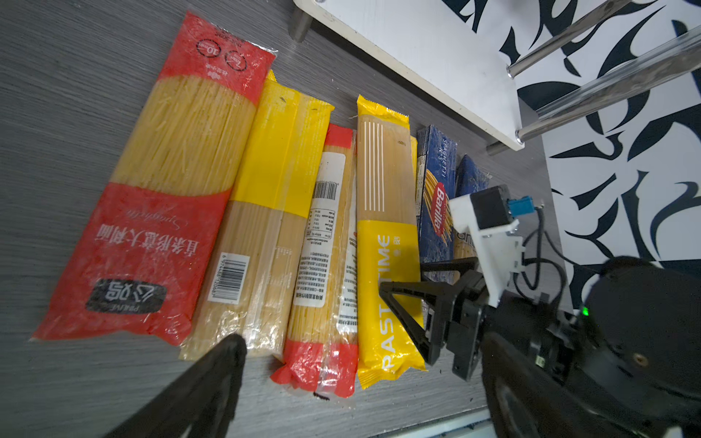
[request] I'm checking: the spot at (283, 274) further than 36 cm from the camera? Answer yes or no.
[reply] no
[request] I'm checking: the spot at (408, 343) further than 40 cm from the camera? Answer yes or no.
[reply] no
[request] I'm checking: the spot at (523, 145) further than 100 cm from the camera? Answer yes or no.
[reply] no
[request] I'm checking: the spot at (606, 282) further than 20 cm from the camera? Answer yes or no.
[reply] no
[request] I'm checking: the spot at (262, 331) further than 9 cm from the camera? Answer yes or no.
[reply] yes
